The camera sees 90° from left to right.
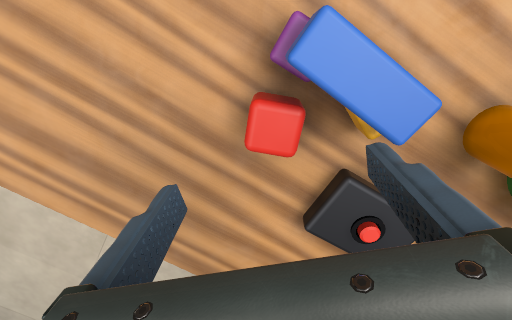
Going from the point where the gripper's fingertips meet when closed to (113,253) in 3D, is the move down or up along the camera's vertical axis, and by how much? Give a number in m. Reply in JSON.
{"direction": "down", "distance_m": 0.027}

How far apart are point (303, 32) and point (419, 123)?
0.124 m

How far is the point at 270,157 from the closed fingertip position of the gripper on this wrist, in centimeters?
19.7

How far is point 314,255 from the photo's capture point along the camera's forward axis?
0.412 meters

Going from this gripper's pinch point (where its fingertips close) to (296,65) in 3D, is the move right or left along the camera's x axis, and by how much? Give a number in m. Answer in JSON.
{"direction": "right", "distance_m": 0.025}

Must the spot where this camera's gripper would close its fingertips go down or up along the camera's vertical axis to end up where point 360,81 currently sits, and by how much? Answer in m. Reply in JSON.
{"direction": "up", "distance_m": 0.075}

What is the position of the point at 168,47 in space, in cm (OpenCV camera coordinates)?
(-10.2, -13.1, 29.9)

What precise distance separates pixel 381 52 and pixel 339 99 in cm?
4.5

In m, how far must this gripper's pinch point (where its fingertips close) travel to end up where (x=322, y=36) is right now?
0.122

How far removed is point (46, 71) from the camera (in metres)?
0.319

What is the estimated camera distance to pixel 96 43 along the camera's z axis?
0.991 ft

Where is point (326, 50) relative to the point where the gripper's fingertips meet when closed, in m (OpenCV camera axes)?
(0.047, -0.097, 0.048)

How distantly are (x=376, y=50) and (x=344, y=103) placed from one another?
1.78 inches

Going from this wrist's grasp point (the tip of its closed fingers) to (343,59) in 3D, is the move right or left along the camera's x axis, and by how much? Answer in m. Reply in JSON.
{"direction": "right", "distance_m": 0.061}

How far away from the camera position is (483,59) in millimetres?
285

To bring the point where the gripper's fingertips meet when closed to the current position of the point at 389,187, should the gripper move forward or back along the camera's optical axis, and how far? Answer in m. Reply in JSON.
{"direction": "back", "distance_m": 0.037}

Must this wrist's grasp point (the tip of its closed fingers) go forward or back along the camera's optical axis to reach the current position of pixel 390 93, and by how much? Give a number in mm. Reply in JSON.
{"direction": "forward", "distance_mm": 58}

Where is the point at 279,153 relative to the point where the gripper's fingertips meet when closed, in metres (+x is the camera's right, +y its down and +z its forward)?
(0.018, -0.019, 0.129)

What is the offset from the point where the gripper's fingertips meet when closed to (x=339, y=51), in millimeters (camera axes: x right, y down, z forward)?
(57, -96, 47)

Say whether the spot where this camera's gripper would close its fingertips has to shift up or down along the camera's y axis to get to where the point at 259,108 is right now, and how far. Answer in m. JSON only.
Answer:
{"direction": "up", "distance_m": 0.064}
